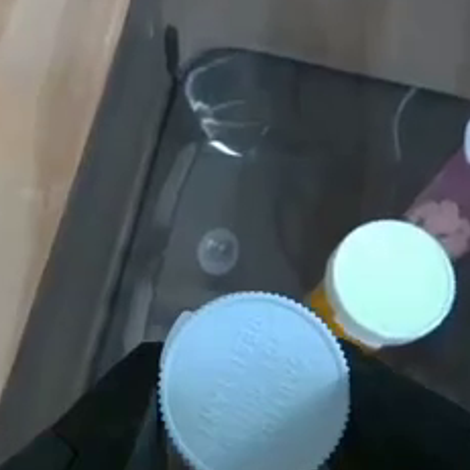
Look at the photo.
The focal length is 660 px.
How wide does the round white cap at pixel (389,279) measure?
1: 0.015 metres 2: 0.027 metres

2

